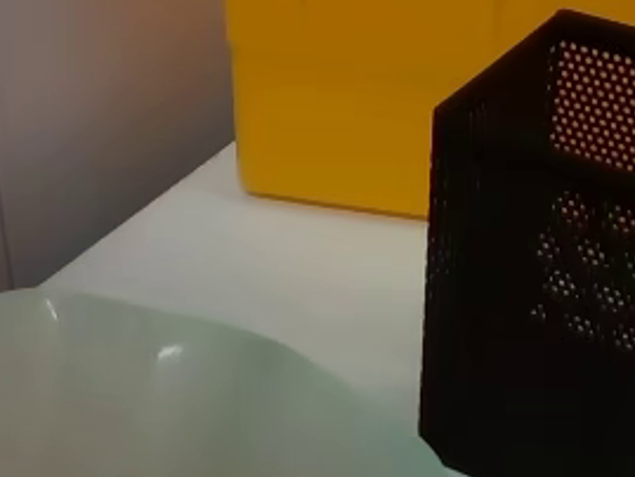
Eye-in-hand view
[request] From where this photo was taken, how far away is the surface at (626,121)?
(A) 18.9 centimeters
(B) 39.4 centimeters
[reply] B
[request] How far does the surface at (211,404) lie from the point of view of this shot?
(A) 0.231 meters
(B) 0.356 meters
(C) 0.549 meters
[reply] B
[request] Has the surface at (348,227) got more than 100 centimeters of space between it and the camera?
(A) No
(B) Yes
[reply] A
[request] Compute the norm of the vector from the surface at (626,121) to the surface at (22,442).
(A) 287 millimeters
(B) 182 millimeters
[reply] B
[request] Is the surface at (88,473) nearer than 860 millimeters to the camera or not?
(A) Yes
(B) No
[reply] A
